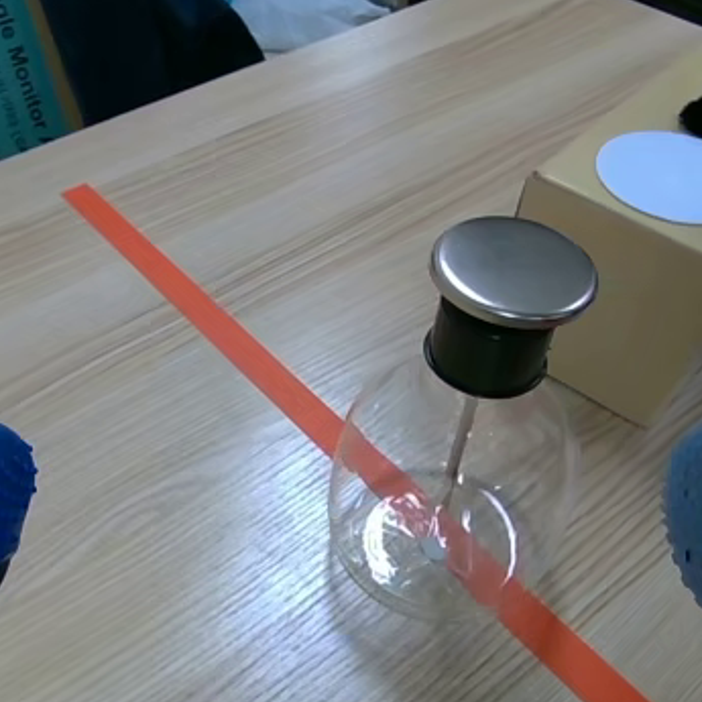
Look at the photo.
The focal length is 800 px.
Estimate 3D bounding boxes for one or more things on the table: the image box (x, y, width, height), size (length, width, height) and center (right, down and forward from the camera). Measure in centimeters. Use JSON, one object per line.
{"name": "clear glass bottle", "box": [330, 218, 266, 403], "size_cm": [8.4, 6.1, 15.4], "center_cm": [3.8, 3.9, 28.6]}

